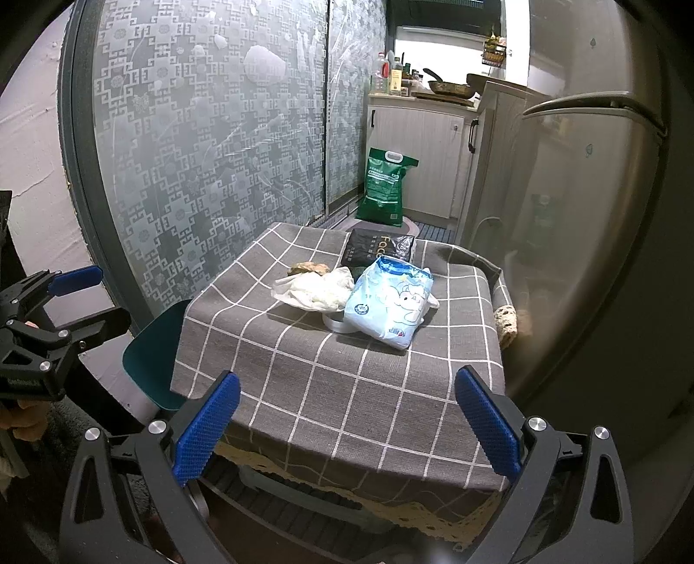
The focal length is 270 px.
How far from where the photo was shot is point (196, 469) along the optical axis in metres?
0.06

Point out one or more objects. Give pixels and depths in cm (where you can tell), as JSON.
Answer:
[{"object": "crumpled white paper", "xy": [314, 290], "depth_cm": 22.9}, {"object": "grey checked cloth", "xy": [348, 372], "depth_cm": 18.2}, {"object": "small white round lid", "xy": [337, 323], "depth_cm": 21.8}, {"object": "black packet", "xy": [378, 251]}, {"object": "light blue packet", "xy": [390, 302], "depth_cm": 21.3}]

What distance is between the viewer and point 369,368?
7.16 inches

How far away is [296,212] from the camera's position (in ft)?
3.32

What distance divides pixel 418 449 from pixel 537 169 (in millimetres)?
328

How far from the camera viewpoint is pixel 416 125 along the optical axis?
1.18 metres

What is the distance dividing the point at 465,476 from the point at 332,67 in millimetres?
1300

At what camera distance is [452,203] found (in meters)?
1.36

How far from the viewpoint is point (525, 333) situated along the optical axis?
206mm

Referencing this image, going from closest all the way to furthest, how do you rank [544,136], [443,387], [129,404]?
[443,387], [544,136], [129,404]

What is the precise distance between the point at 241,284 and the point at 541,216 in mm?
321

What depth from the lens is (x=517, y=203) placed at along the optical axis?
1.084 ft

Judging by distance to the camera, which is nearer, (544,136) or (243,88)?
(544,136)

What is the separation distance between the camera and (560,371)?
165mm

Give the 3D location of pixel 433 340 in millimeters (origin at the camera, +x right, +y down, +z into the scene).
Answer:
(75, 41, 216)

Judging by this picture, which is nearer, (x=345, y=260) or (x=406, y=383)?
(x=406, y=383)

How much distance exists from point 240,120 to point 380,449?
78.4 cm

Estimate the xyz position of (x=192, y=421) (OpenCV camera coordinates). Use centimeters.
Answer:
(-4.9, 4.1, 6.8)
